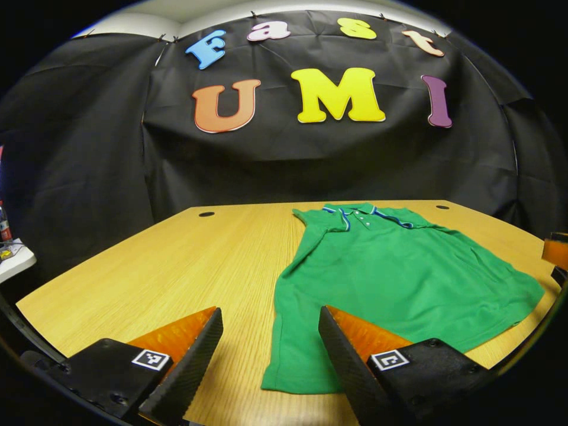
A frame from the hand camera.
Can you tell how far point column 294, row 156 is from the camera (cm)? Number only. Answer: 71.3
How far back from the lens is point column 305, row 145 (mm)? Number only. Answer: 700
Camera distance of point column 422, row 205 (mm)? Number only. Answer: 632
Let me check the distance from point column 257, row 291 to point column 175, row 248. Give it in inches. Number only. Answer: 9.7
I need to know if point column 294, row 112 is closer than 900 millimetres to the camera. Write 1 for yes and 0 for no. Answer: 1
